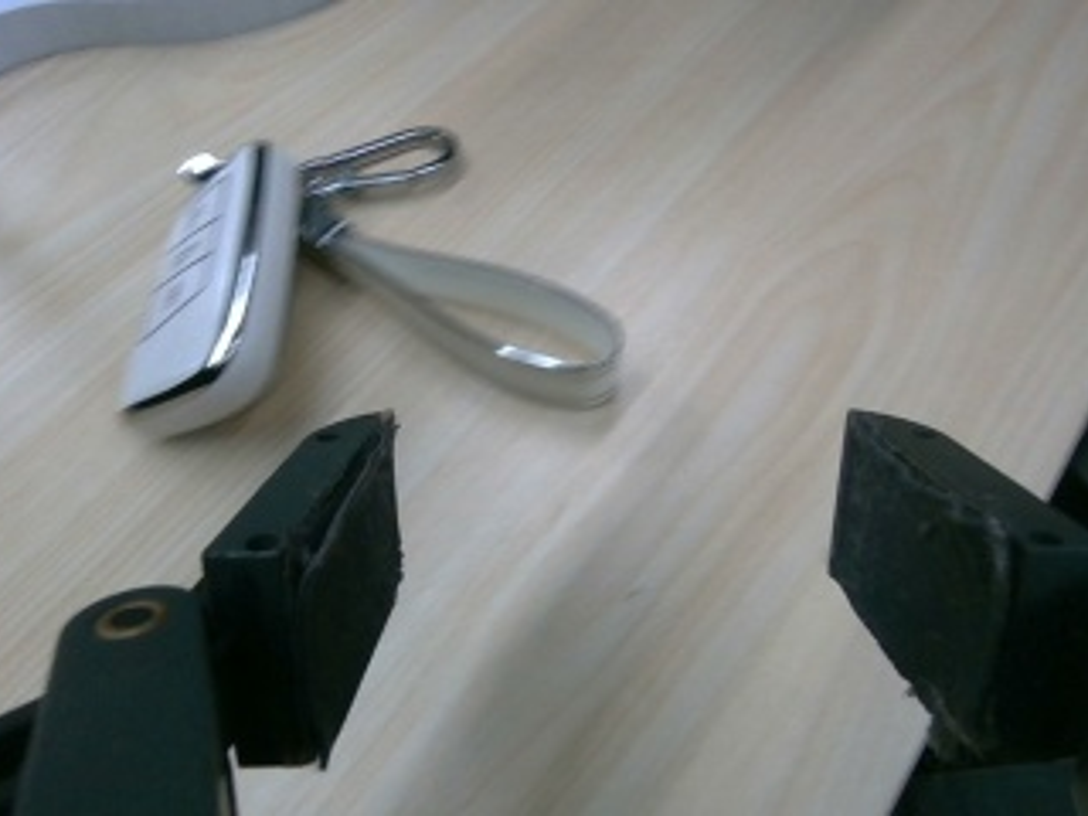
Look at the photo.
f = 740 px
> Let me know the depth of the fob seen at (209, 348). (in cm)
14.7 cm
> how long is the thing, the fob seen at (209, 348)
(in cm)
6.7 cm
